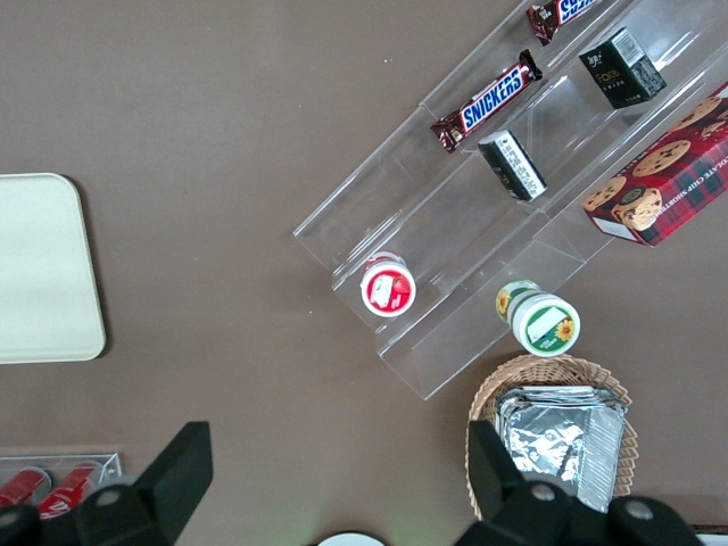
The spot at (490, 84) and the spot at (645, 307) differ in depth, and the closer of them is the spot at (490, 84).
The spot at (151, 125) sits 565 mm from the camera.
Of the spot at (110, 209) and the spot at (303, 530), the one farther from the camera is the spot at (303, 530).
